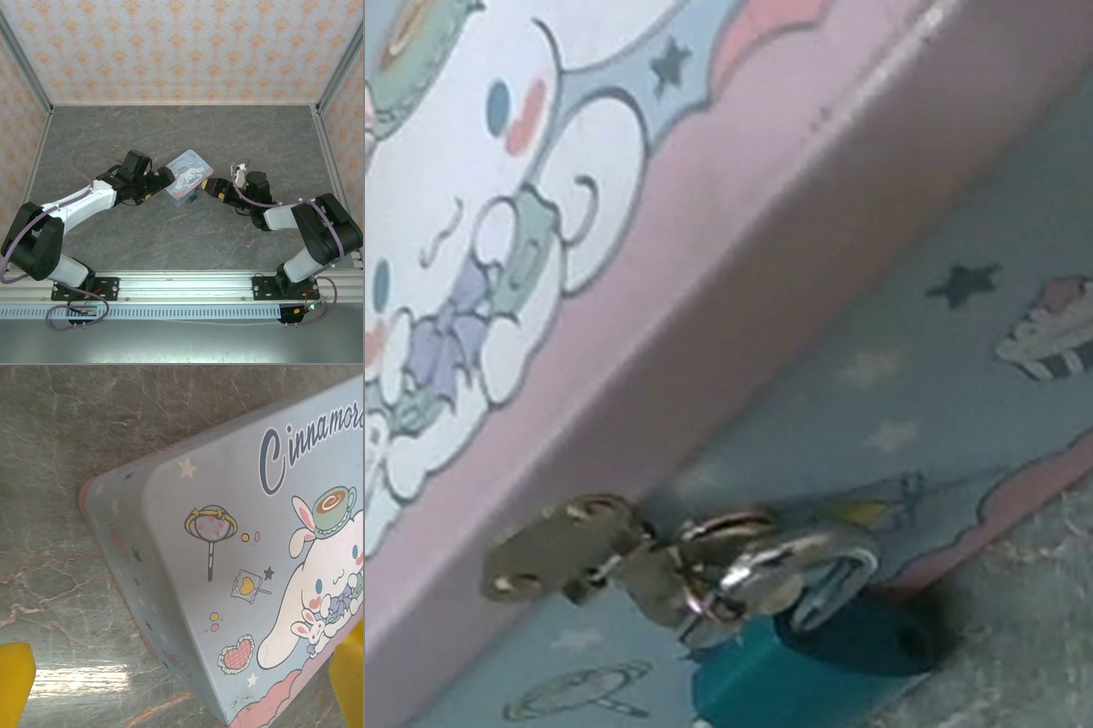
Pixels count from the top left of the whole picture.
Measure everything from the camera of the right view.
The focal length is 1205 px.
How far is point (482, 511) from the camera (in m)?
0.13
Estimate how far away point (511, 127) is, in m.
0.14
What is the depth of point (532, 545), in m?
0.13
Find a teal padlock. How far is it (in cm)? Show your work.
Position in the image: (811, 665)
Opposite edges: (692, 705), (949, 647)
Size in the image = √((949 - 692)² + (705 - 647)²) = 263 px
True size ≈ 3.6 cm
Distance = focal length × true size / size in the image = 1205 × 3.6 / 263 = 16.5 cm
